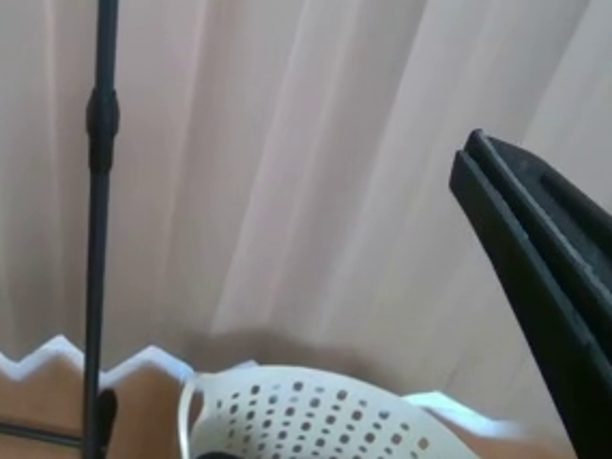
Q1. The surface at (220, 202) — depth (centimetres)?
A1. 111.6 cm.

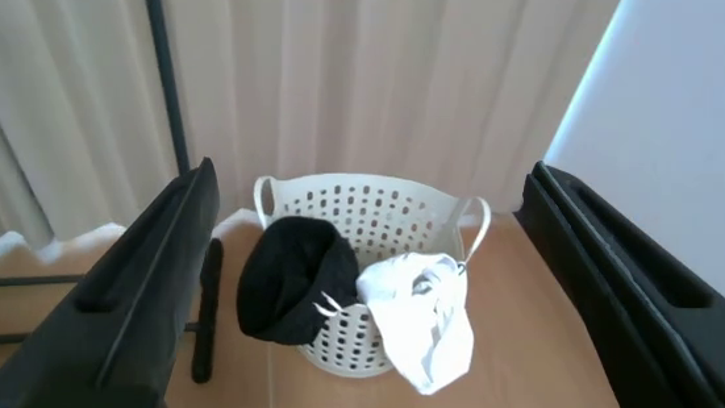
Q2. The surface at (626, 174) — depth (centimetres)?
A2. 104.5 cm.

